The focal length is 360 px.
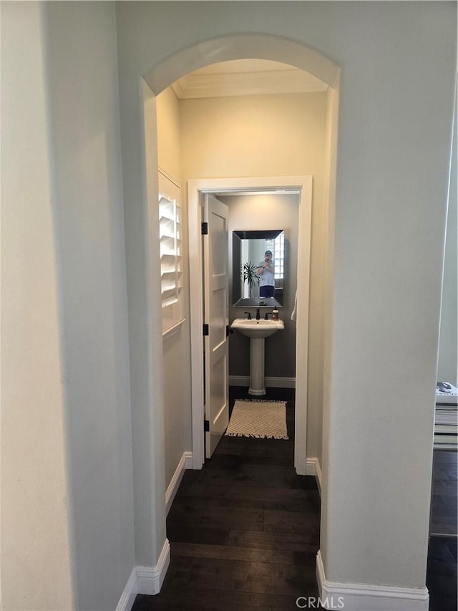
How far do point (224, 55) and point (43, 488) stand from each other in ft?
6.04

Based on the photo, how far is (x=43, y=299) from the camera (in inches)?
44.1

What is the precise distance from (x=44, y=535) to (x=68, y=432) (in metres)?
0.36

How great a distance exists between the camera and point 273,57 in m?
1.60

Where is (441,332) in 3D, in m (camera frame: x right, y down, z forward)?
(1.41, 0.18, 2.42)

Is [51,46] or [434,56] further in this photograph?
[434,56]

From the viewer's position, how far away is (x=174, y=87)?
237 centimetres

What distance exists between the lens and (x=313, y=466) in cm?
271

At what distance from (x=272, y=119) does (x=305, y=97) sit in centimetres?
25

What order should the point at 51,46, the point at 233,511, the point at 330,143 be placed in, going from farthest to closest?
the point at 233,511 → the point at 330,143 → the point at 51,46

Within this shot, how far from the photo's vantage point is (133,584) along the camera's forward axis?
170cm

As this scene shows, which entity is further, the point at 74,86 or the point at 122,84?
the point at 122,84

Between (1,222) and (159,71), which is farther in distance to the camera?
(159,71)

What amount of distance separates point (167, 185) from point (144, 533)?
6.18ft

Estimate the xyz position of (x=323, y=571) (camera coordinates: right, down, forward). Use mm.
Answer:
(440, 1243, 1698)

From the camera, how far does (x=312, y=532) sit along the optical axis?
214cm

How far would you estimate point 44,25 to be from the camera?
1050 mm

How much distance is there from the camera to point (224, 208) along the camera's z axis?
10.4 ft

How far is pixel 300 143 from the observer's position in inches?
97.0

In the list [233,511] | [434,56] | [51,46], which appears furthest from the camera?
[233,511]

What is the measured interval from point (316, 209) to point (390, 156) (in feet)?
3.42

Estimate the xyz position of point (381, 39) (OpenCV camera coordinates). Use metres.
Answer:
(0.60, -1.05, 1.43)

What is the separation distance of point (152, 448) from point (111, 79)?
5.26ft
